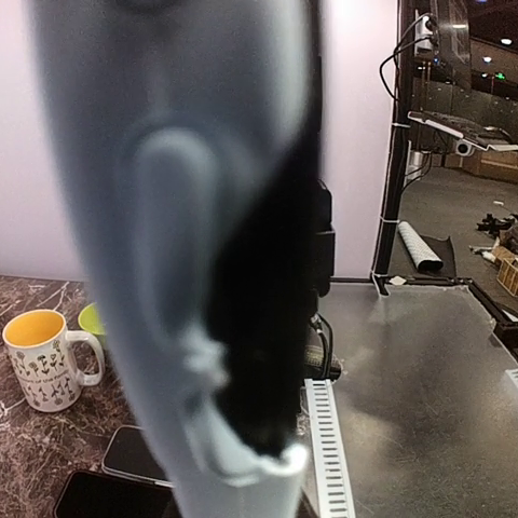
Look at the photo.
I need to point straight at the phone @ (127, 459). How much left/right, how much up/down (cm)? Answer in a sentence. For the TCP to aim directly at the phone @ (127, 459), the required in-plane correction is 12.2 cm left and 27.5 cm down.
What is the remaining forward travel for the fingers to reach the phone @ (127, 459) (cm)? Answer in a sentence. The gripper's remaining advance to be level with the phone @ (127, 459) is 18.7 cm.
